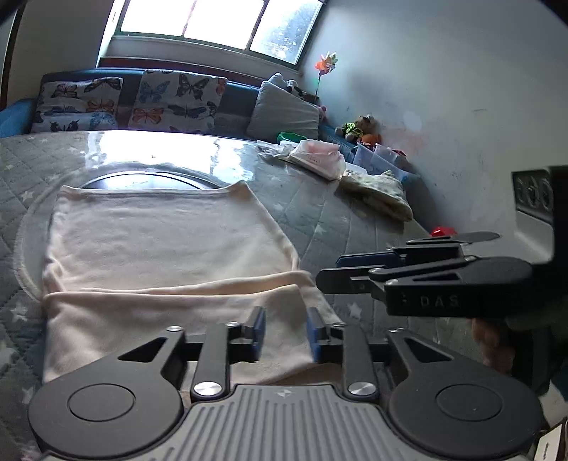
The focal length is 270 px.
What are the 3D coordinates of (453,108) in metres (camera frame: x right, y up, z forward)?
(1.125, 0.948, 1.321)

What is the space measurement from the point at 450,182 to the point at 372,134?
785mm

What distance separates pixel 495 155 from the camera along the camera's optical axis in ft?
3.758

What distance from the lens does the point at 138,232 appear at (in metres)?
0.265

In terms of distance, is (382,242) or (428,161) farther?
(428,161)

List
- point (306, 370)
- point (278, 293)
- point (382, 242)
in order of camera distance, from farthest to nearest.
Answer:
point (382, 242)
point (278, 293)
point (306, 370)

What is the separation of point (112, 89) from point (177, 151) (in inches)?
56.12

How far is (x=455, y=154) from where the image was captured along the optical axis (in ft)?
4.521

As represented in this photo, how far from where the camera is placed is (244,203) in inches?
14.95

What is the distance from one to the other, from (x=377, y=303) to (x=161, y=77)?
183.5cm

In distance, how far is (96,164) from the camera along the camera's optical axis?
34.1cm

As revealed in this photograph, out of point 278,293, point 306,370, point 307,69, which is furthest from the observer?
point 307,69

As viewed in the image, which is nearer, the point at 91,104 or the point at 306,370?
the point at 306,370

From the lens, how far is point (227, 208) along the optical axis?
363mm

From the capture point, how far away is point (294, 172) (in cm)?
57.8

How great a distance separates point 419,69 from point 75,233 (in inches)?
86.20

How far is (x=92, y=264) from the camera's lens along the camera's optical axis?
0.675 ft

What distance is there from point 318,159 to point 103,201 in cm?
47.4

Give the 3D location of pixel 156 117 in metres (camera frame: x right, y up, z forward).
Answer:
(-0.850, 0.871, 1.426)

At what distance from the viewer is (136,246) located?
247 millimetres

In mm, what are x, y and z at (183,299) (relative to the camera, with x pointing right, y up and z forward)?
(-83, -40, 200)

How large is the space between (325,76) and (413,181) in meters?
1.497

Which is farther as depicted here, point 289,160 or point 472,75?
point 472,75
